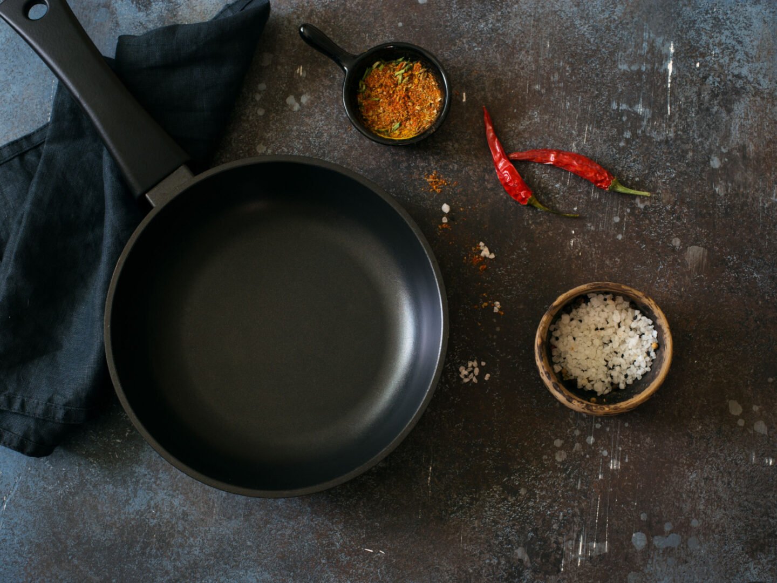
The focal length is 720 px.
breadth of the wooden bowl: 0.095m
the red chili pepper at x=577, y=167 breadth: 0.015m
width of the small black pan at x=367, y=60: 0.066m
grip width for the coarse sea salt: 0.075m
